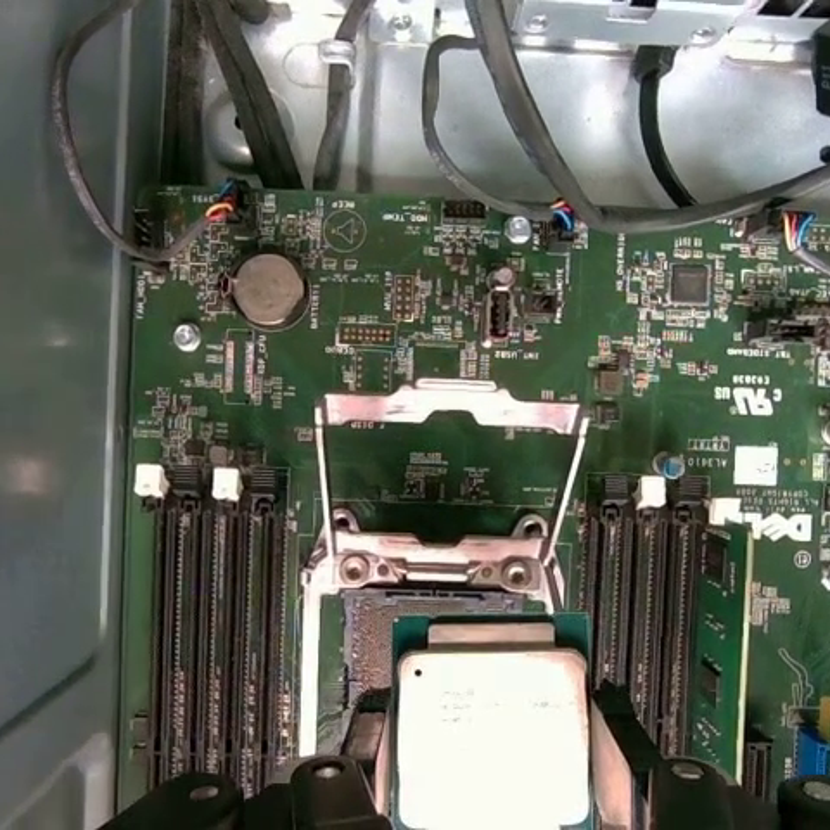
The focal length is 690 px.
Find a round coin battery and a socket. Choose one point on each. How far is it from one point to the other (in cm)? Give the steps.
Round coin battery: pixel (268, 289), depth: about 19.0 cm
Socket: pixel (353, 640), depth: about 19.5 cm
Offset in the image plane: about 10.2 cm
Depth offset = 19.5 - 19.0 = 0.5 cm
Straight-line distance = sqrt(offset in the image plane^2 + depth offset^2) = sqrt(10.2^2 + 0.5^2) = 10.2 cm
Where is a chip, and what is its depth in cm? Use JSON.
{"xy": [490, 735], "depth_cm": 13.1}
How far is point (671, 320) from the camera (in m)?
0.201
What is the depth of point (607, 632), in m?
0.201
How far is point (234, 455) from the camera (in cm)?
19.7
